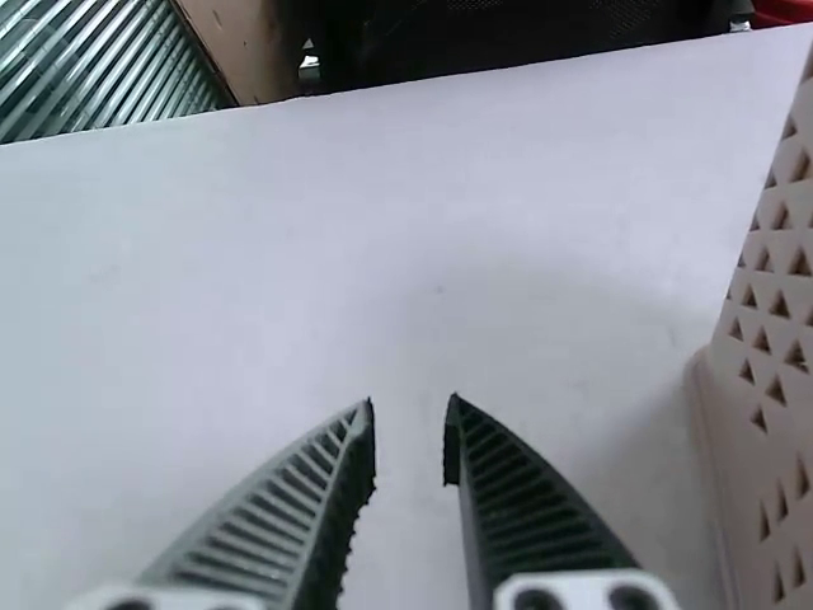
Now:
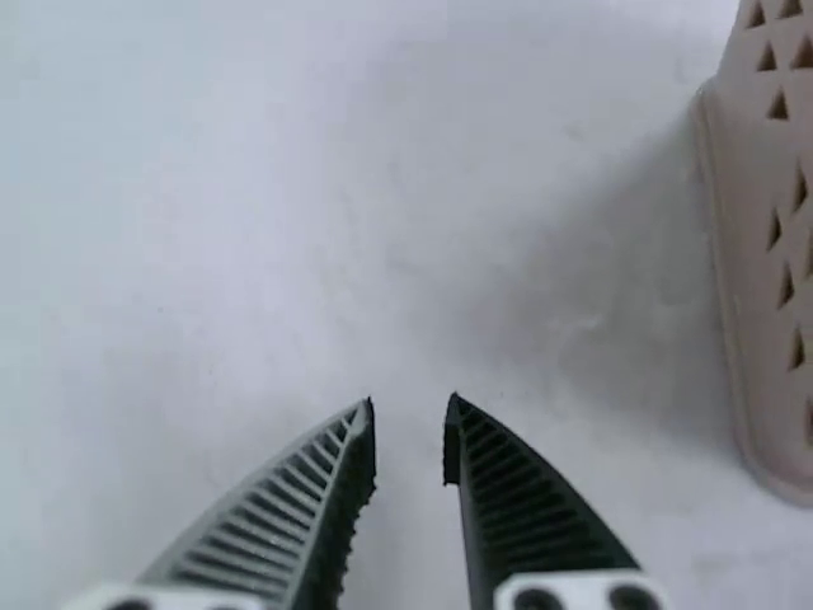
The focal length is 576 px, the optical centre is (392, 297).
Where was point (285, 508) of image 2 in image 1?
on the gripper
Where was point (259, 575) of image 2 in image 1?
on the gripper
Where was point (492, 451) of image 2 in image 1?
on the gripper
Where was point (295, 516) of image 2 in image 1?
on the gripper
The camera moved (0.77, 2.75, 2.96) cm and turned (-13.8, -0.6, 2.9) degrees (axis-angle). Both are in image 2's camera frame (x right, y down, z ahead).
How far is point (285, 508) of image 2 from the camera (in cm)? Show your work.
In image 1: it moves with the camera, so can't triangulate
Estimated depth ≈ 9.2 cm
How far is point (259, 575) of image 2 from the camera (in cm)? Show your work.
In image 1: it moves with the camera, so can't triangulate
Estimated depth ≈ 8.0 cm
